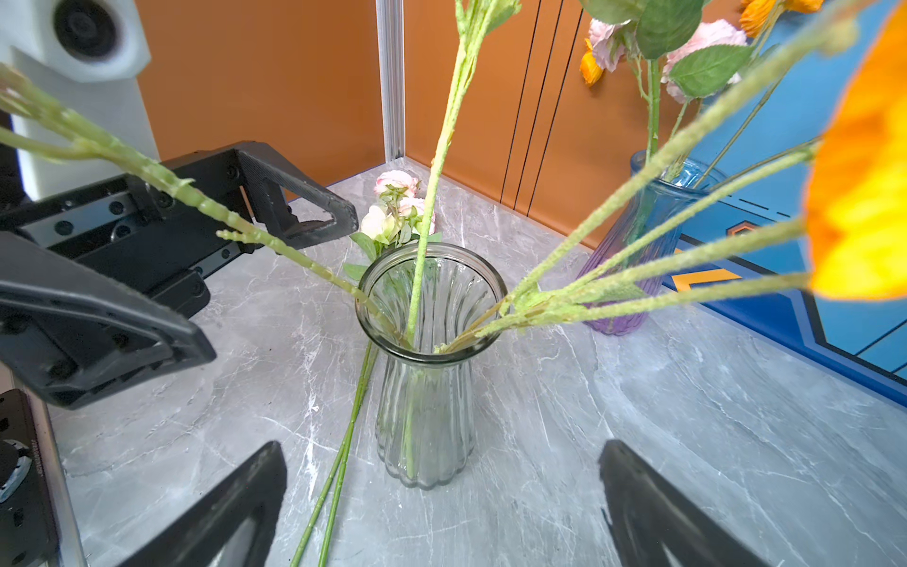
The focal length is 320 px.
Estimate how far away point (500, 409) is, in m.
0.379
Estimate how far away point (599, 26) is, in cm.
35.6
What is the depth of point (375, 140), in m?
0.838
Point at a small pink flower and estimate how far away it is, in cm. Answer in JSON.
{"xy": [395, 178], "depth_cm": 58.1}
